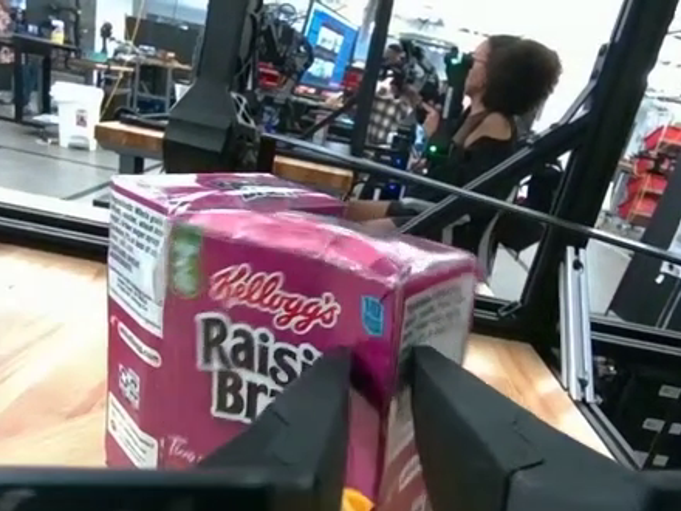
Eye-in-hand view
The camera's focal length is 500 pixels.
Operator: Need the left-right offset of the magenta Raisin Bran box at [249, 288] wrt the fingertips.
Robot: 3.2 cm left
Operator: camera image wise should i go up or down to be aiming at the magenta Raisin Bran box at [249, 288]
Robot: Up
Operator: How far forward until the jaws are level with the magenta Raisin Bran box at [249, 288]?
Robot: 1.8 cm
